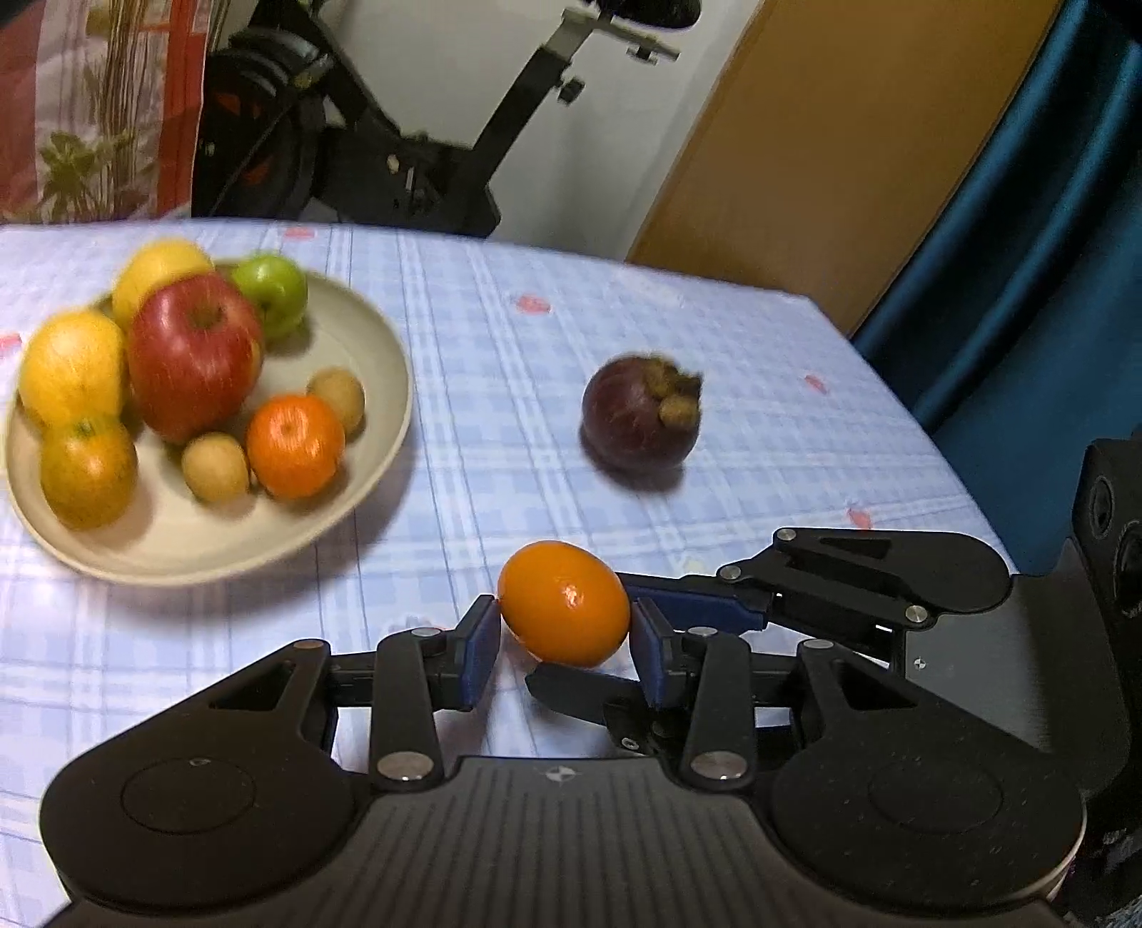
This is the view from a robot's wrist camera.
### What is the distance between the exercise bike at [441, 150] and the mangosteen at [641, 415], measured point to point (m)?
0.861 metres

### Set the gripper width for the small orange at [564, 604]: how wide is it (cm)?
4.1 centimetres

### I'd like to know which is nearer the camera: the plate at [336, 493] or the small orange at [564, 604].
the small orange

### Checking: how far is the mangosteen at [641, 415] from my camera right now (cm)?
23.6 centimetres

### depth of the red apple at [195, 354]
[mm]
152 millimetres

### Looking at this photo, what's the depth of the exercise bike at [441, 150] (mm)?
824 millimetres

